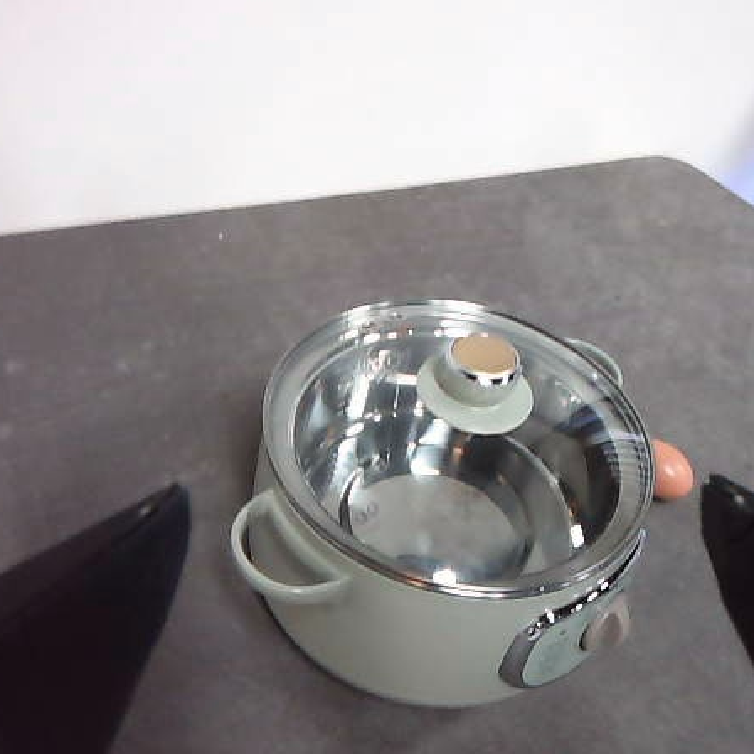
Is the egg or is the pot the farther one from the camera? The egg
I'd like to know the width of the pot. Report lengths in m. 0.220 m
how far apart the egg at (672, 468) and the pot at (399, 630)
Report lengths in m. 0.309 m
